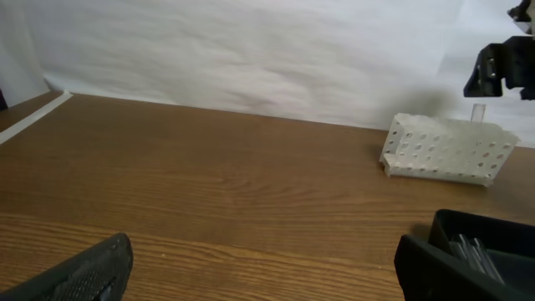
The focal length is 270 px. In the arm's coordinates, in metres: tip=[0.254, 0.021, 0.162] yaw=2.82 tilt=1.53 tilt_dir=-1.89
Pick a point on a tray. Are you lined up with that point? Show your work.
Tray: pixel (493, 230)
Going straight down, the gripper lands: below the picture
Error right in the picture ≈ 0.287 m
Error up in the picture ≈ 0.195 m
Picture right, in the arm's axes = (cos(yaw), sin(yaw)) = (cos(2.82), sin(2.82)) = (-0.949, 0.316)
Picture up, in the arm's axes = (-sin(yaw), cos(yaw)) = (-0.316, -0.949)
Move = error right × picture right + error up × picture up = 0.287 × (-0.949, 0.316) + 0.195 × (-0.316, -0.949) = (-0.334, -0.094) m
New position = tip + move = (0.254, 0.021) + (-0.334, -0.094) = (-0.080, -0.073) m
Length of the move = √((-0.334)² + (-0.094)²) = 0.347 m
Lined up (within 0.02 m)? 0.347 ≥ 0.02, so no
